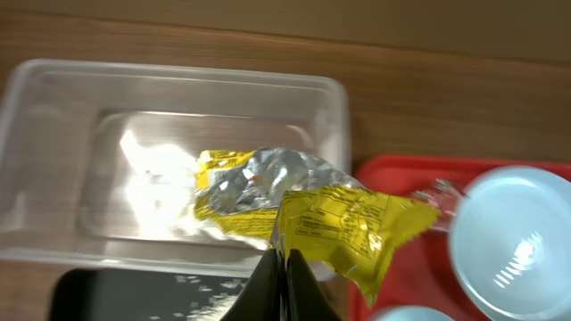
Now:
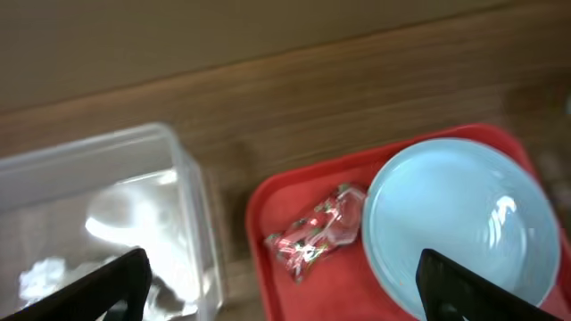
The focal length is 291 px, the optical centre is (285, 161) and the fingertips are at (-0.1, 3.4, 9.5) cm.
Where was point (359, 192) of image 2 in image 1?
[457, 191]
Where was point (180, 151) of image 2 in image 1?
[341, 109]
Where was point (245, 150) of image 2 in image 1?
[361, 125]
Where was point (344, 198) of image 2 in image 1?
[446, 193]
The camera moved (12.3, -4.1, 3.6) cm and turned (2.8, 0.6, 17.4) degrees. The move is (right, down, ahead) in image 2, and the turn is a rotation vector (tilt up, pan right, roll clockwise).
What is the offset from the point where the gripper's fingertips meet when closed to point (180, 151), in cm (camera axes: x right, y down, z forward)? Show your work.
Match in image 1: (341, 109)
Lens distortion: small
Corrected for the turn = (341, 109) rotated by (-2.8, -0.6, -17.4) degrees = (322, 110)
Parallax in x = 322 - 180 = 142 px
Pixels from centre = 322 - 285 = 37 px
Depth = (focal length × move right - pixels from centre × move ahead) / parallax = (291 × 12.3 - 37 × 3.6) / 142 = (3579.3 - 133.2) / 142 = 3446.1 / 142 = 24.3 cm
Right of the camera = (x - centre x) × depth / focal length = (180 - 285) × 24.3 / 291 = -8.8 cm
Down from the camera = (y - centre y) × depth / focal length = (151 - 161) × 24.3 / 291 = -0.8 cm
From the fingertips = (right, down, depth) - fingertips = (-8.8, -0.8, 24.3) - (-0.1, 3.4, 9.5) = (-8.7, -4.2, 14.8) cm
If I closed now, would that point be between the fingertips? no
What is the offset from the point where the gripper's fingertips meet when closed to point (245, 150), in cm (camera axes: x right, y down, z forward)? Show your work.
Match in image 1: (361, 125)
Lens distortion: small
Corrected for the turn = (361, 125) rotated by (-2.8, -0.6, -17.4) degrees = (345, 119)
Parallax in x = 345 - 245 = 100 px
Pixels from centre = 345 - 285 = 60 px
Depth = (focal length × move right - pixels from centre × move ahead) / parallax = (291 × 12.3 - 60 × 3.6) / 100 = (3579.3 - 216) / 100 = 3363.3 / 100 = 33.6 cm
Right of the camera = (x - centre x) × depth / focal length = (245 - 285) × 33.6 / 291 = -4.6 cm
Down from the camera = (y - centre y) × depth / focal length = (150 - 161) × 33.6 / 291 = -1.3 cm
From the fingertips = (right, down, depth) - fingertips = (-4.6, -1.3, 33.6) - (-0.1, 3.4, 9.5) = (-4.5, -4.7, 24.1) cm
If I closed now, would that point be between the fingertips? no
